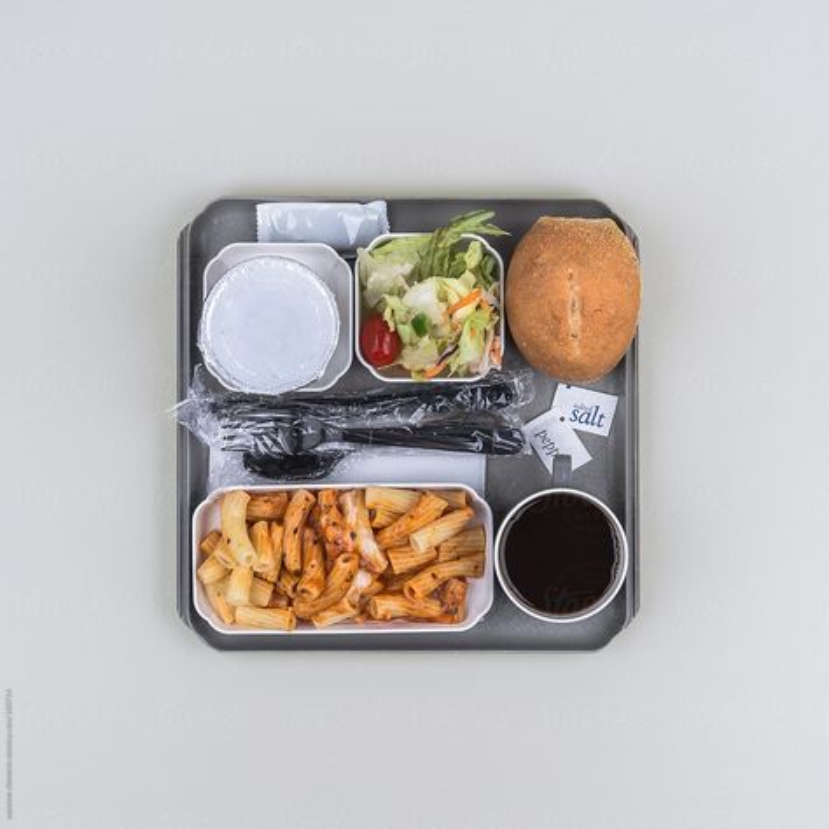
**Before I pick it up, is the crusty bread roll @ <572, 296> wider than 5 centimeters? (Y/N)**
Y

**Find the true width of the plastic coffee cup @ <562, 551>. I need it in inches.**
3 inches

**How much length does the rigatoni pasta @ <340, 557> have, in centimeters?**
16 centimeters

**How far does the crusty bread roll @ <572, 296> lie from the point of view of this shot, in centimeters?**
96 centimeters

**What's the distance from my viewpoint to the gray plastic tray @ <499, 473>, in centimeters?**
101 centimeters

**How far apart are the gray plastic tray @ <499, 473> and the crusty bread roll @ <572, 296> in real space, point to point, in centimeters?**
12 centimeters

